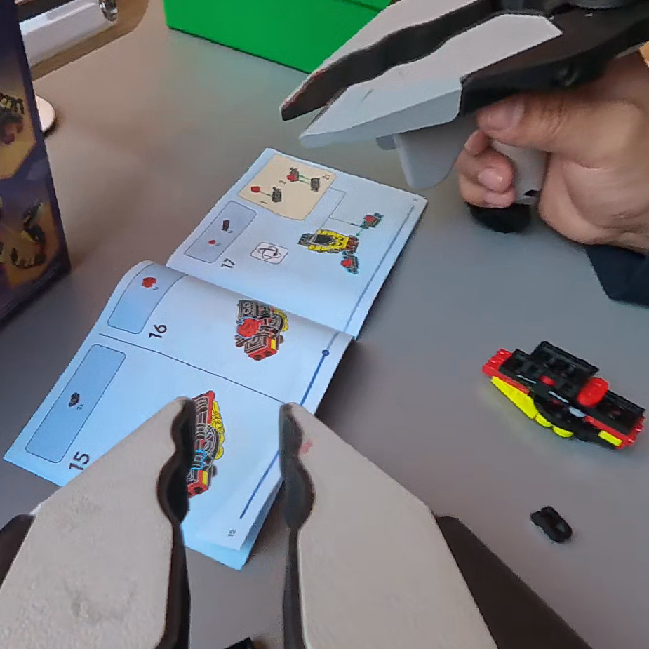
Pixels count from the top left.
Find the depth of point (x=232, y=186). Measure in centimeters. 35.5
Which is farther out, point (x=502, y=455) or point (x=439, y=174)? point (x=439, y=174)
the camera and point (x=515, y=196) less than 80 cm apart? yes
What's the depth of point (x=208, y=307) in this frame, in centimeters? 24.7
